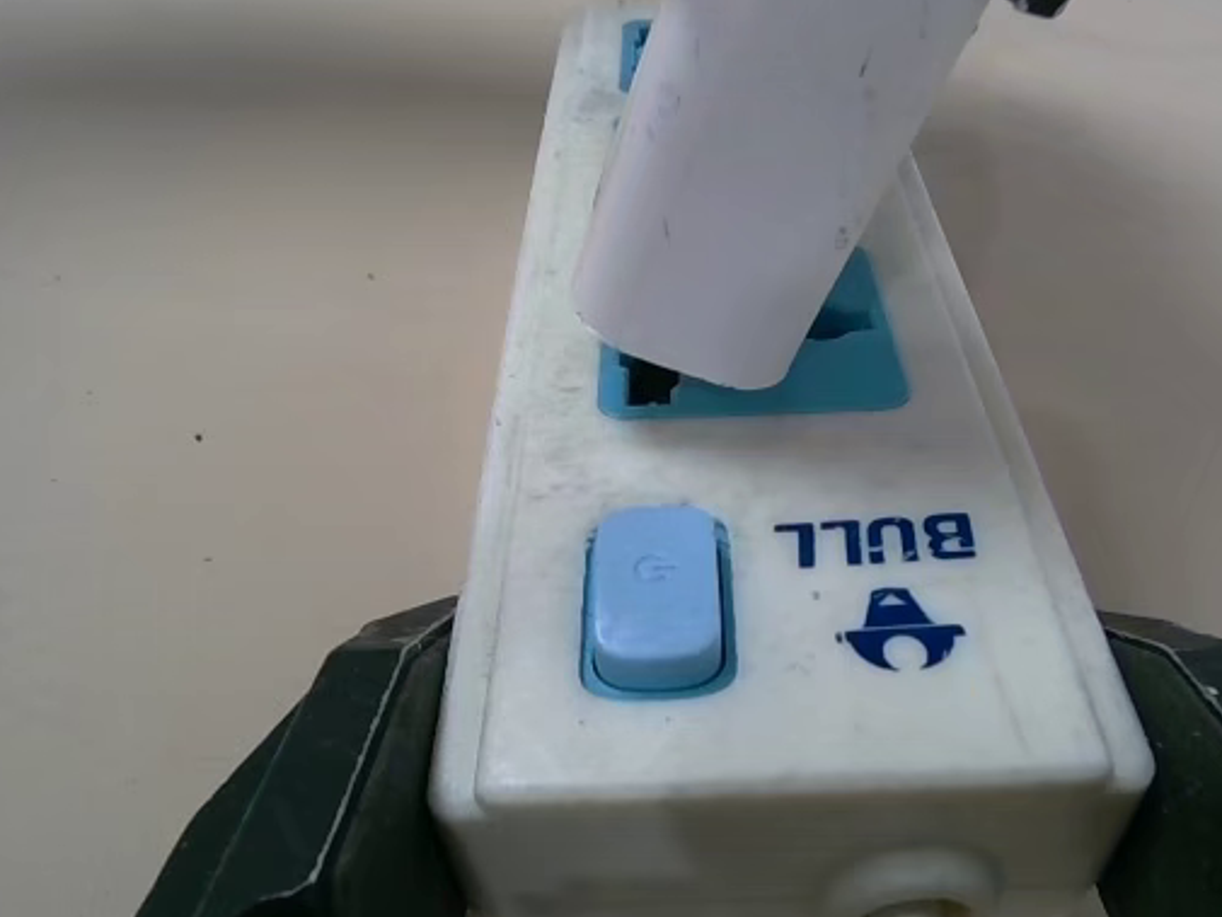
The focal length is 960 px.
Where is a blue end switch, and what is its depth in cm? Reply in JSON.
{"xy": [654, 577], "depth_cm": 7.8}
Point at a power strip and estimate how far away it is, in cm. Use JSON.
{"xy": [809, 700], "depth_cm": 7.4}
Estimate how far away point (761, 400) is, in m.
0.094
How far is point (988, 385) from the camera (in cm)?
9.8
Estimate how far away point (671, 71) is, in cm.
7.4
